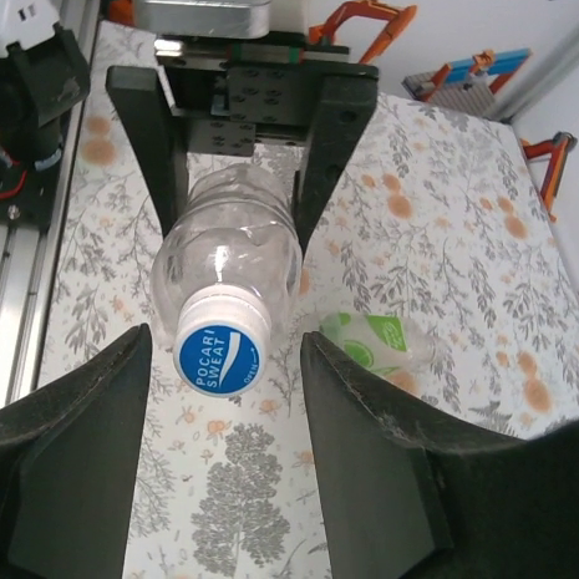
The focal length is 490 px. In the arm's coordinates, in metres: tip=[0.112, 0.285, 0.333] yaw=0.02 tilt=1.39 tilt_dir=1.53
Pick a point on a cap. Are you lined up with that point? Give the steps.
Cap: pixel (221, 351)
Where the gripper would land, going straight down: (225, 341)
Error right in the image ≈ -0.002 m
Error up in the image ≈ -0.003 m
Image right, in the arm's axes = (cos(yaw), sin(yaw)) = (cos(0.02), sin(0.02)) = (1.000, 0.020)
Image up, in the arm's axes = (-sin(yaw), cos(yaw)) = (-0.020, 1.000)
Move = error right × image right + error up × image up = -0.002 × (1.000, 0.020) + (-0.003) × (-0.020, 1.000) = (-0.002, -0.003) m
Goal = tip + move = (0.112, 0.285) + (-0.002, -0.003) = (0.110, 0.282) m
Distance to move = √((-0.002)² + (-0.003)²) = 0.004 m
Lined up (within 0.02 m)? 0.004 < 0.02, so yes
